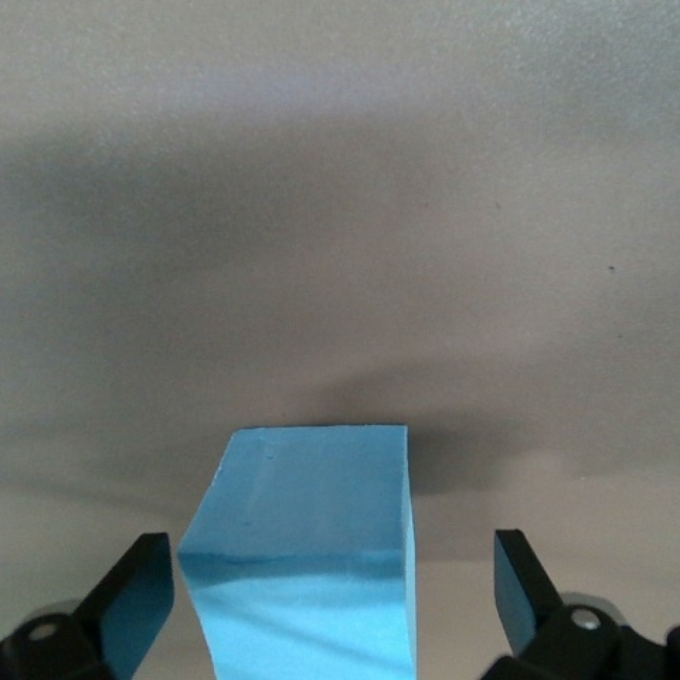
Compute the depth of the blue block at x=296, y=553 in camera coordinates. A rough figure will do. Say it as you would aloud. thirteen centimetres
